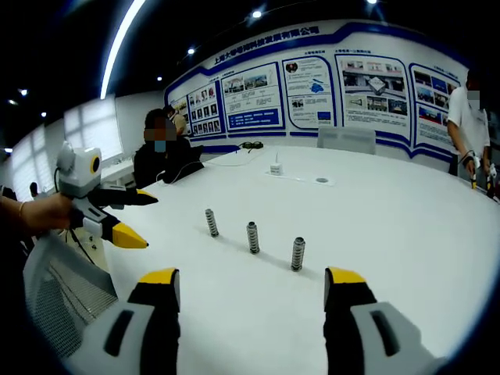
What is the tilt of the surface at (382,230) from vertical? 90°
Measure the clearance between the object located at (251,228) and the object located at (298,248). 2.5 inches
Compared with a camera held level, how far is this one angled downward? 23°
